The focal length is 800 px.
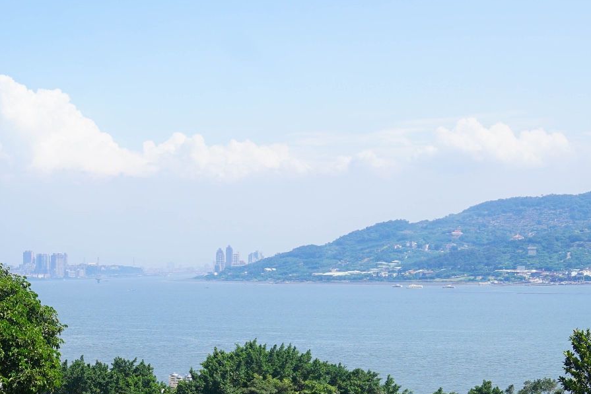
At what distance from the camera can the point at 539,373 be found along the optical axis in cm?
7725

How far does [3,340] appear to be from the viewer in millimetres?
12520

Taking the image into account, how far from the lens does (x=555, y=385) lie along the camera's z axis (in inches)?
1852

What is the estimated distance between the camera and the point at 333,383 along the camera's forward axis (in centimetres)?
4398

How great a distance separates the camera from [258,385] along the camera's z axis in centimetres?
4069

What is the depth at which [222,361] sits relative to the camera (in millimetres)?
44420

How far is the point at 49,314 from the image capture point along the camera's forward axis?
15.0 meters
